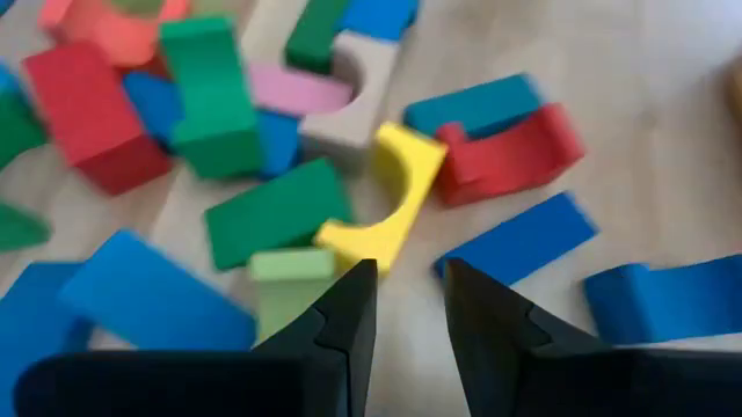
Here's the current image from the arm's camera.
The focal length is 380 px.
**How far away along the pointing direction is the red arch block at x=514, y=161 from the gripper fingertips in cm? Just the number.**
8.2

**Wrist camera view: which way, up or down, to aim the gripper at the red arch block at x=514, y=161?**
up

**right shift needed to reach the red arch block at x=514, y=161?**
Yes

